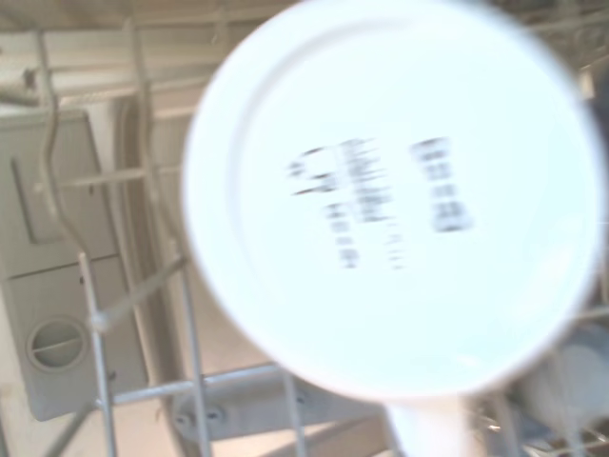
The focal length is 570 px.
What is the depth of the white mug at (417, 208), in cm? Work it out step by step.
True size ≈ 8.7 cm
Edge pixels: (222, 67), (570, 318)
Size in pixels = √((570 - 222)² + (318 - 67)²) = 429 px
Distance from the camera = focal length · true size / size in pixels = 570 · 8.7 / 429 = 11.6 cm
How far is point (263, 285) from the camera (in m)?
0.116
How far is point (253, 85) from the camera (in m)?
0.115
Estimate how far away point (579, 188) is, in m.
0.118
